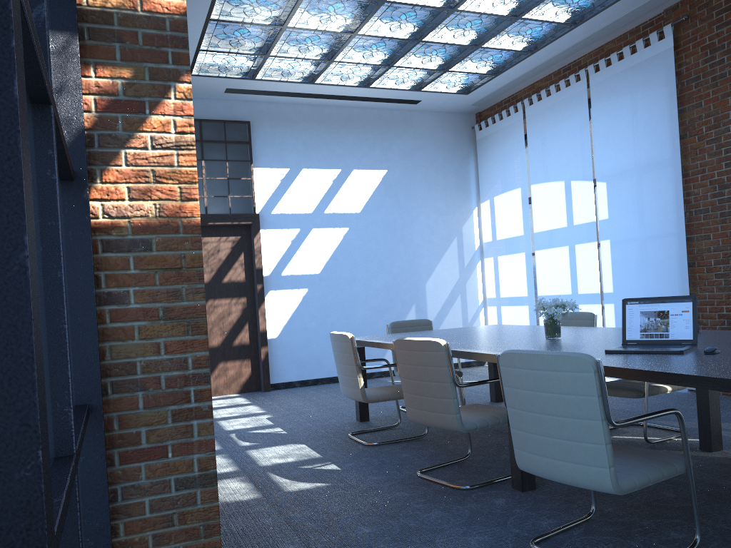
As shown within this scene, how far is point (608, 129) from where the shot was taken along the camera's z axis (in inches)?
289

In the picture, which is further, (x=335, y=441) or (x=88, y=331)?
(x=335, y=441)

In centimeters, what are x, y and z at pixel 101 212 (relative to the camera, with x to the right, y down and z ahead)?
(-98, -32, 235)

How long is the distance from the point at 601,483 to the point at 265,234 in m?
6.86

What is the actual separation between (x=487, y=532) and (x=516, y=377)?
881 millimetres

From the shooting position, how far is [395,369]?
6655 mm

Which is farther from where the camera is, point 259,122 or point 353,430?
point 259,122

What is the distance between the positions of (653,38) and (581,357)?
18.4 ft

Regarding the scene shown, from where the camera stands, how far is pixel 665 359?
2.95 metres

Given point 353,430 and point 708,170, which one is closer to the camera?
point 353,430

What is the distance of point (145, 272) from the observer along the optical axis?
7.89ft

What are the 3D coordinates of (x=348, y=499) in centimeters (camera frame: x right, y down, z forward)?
(-10, 119, 377)

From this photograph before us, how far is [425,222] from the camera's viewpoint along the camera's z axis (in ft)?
31.7

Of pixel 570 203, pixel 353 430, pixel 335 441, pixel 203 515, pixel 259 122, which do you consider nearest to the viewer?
pixel 203 515

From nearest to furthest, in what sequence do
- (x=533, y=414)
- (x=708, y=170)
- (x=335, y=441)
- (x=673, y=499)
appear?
(x=533, y=414) < (x=673, y=499) < (x=335, y=441) < (x=708, y=170)

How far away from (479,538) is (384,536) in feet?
1.52

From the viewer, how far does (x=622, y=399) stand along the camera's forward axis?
6.36 m

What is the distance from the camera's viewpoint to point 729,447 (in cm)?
436

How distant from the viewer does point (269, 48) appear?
6.99 meters

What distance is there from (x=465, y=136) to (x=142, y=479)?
8.60 m

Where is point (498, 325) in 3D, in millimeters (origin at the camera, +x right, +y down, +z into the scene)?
(1395, 278, 6626)

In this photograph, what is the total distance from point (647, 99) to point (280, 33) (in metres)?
3.98

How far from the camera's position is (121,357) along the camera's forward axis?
93.2 inches
